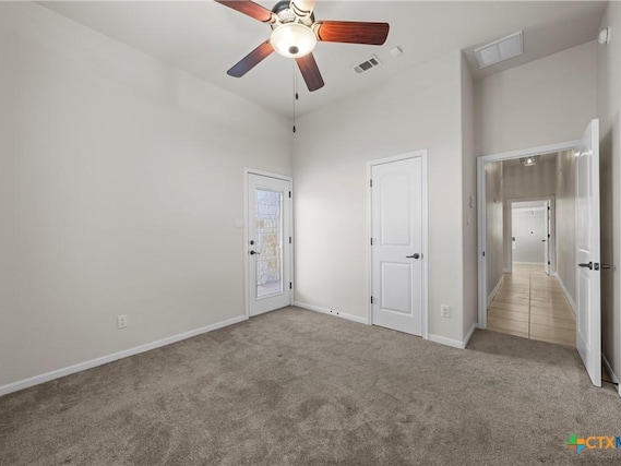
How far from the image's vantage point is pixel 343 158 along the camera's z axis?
3.87m

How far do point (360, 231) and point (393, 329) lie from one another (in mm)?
1287

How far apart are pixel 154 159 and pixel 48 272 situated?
139 cm

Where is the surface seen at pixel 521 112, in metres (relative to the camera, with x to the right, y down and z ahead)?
(2.36, -1.35, 3.07)

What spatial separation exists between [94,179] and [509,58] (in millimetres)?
4343

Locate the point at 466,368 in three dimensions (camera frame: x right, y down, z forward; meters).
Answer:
(1.37, 1.19, 2.42)

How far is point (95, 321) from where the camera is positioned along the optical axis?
253cm

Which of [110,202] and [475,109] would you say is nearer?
[110,202]

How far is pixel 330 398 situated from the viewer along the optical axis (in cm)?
200

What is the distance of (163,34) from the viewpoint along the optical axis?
259 centimetres

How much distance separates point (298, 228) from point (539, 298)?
14.4 ft

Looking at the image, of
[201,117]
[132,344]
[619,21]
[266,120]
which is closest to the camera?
[619,21]

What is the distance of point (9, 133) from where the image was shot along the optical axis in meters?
2.11

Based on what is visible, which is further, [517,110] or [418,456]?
[517,110]

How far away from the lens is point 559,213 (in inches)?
247

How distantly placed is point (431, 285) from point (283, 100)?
10.3 feet

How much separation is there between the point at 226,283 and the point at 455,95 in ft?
11.3

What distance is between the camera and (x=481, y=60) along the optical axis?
2.96m

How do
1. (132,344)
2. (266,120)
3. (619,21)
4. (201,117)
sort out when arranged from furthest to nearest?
(266,120) → (201,117) → (132,344) → (619,21)

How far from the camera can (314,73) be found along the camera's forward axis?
2275 millimetres

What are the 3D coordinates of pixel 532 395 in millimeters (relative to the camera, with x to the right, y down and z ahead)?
(1620, 1189, 2010)

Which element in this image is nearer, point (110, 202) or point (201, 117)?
point (110, 202)

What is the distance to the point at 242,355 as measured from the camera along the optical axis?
8.95 feet
